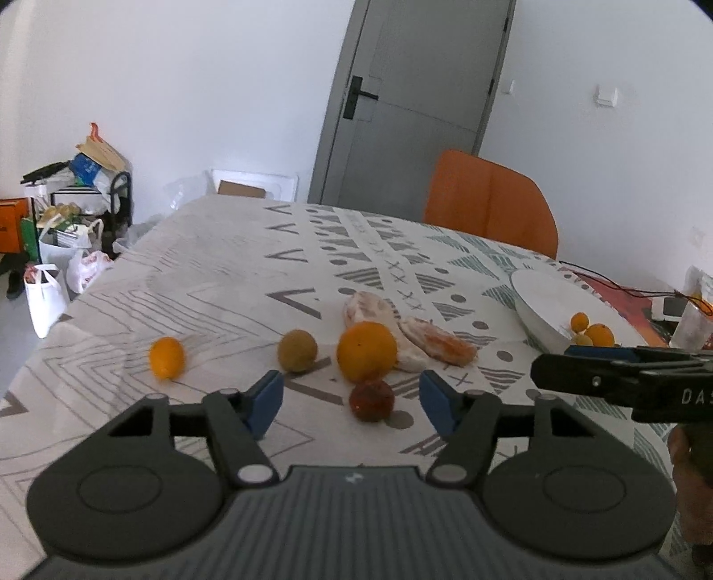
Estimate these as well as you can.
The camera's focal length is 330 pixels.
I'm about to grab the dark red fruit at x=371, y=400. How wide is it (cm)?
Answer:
Looks like 2.6 cm.
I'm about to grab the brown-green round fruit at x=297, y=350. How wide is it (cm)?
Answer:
Looks like 2.6 cm.
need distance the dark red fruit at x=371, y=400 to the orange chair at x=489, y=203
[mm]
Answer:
Roughly 860 mm.
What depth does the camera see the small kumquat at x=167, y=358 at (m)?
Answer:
I'd estimate 0.164 m.
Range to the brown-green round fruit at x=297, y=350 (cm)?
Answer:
Somewhere near 19.8 cm.
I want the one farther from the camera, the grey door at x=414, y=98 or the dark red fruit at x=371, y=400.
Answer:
The grey door is further away.
